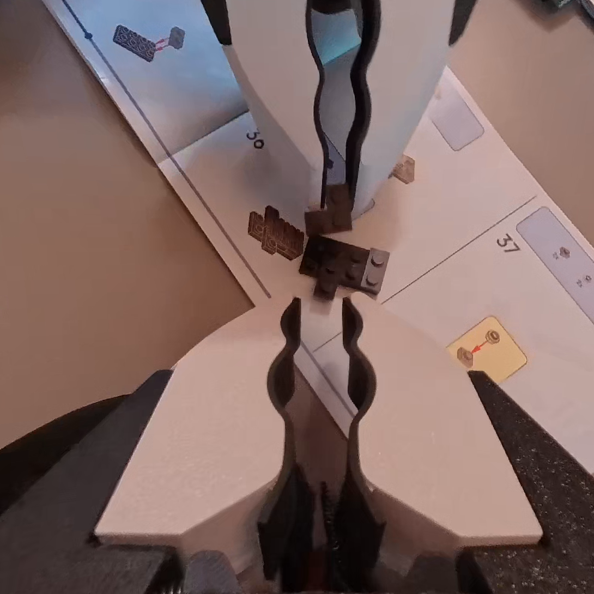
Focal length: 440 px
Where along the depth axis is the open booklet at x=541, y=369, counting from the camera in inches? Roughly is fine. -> 6
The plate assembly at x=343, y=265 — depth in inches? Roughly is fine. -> 7
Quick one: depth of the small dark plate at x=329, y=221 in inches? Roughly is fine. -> 6
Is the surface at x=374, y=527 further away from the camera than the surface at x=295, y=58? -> No.
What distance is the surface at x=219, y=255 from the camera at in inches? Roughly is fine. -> 7
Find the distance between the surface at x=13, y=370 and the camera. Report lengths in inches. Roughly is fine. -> 7
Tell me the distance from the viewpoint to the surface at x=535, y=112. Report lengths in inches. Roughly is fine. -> 7
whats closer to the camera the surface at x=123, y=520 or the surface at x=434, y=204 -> surface at x=123, y=520
